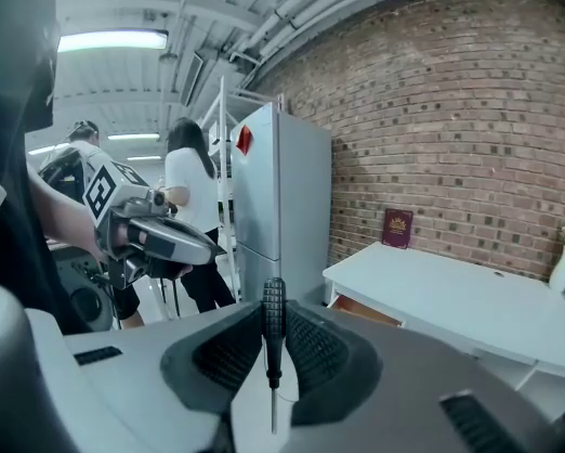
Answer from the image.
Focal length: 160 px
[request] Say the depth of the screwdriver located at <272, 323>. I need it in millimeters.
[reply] Looks like 106 mm.
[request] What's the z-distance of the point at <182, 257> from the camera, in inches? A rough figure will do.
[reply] 7 in or so.
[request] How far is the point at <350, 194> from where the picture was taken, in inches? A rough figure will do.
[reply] About 43 in from the camera.
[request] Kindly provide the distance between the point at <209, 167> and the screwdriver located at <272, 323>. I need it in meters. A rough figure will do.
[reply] ~0.95 m
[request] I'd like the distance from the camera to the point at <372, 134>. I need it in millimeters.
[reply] Looks like 889 mm.
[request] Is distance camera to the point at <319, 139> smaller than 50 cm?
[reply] no
